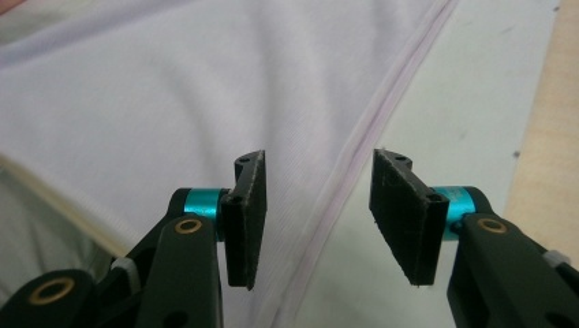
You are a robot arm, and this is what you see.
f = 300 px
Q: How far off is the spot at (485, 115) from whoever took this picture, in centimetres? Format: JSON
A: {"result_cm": 15.8}
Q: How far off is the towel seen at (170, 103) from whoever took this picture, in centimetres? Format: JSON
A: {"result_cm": 21.3}
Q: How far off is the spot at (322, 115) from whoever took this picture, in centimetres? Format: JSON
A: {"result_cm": 17.9}
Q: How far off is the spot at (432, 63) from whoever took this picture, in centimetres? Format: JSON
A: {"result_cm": 18.6}
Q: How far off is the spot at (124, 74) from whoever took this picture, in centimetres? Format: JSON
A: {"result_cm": 24.6}
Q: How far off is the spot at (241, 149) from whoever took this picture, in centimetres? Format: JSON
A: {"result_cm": 17.6}
